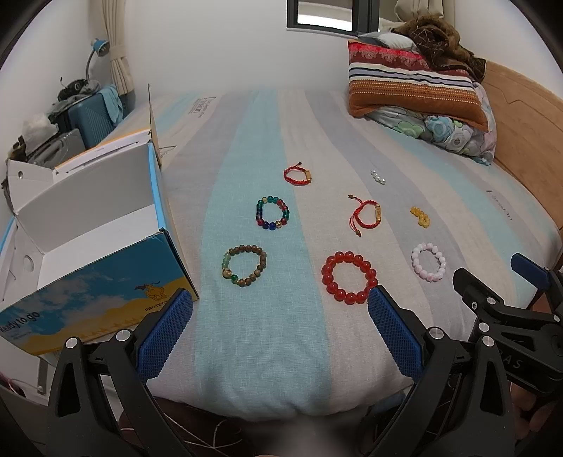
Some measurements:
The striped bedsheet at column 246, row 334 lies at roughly 8 inches from the camera.
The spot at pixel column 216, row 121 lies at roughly 29 inches from the camera.
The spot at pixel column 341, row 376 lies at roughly 7 inches from the camera.
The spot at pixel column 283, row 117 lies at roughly 30 inches from the camera.
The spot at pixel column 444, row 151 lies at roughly 27 inches from the camera.
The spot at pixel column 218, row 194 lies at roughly 15 inches from the camera.
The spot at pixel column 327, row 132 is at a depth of 26 inches.
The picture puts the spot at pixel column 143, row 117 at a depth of 32 inches.
